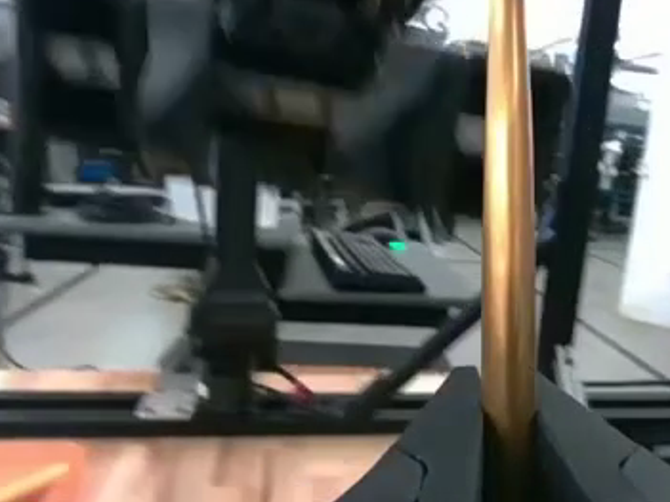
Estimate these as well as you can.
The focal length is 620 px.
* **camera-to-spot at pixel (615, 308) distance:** 4363 millimeters
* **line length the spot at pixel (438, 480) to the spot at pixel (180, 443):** 620 millimeters
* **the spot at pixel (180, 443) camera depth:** 638 millimeters
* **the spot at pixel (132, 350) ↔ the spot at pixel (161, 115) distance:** 3306 millimeters
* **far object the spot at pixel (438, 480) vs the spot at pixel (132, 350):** the spot at pixel (132, 350)
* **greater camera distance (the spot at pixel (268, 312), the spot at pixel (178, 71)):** the spot at pixel (268, 312)
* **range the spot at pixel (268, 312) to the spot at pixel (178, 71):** 447 millimeters
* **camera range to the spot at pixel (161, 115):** 210 millimeters
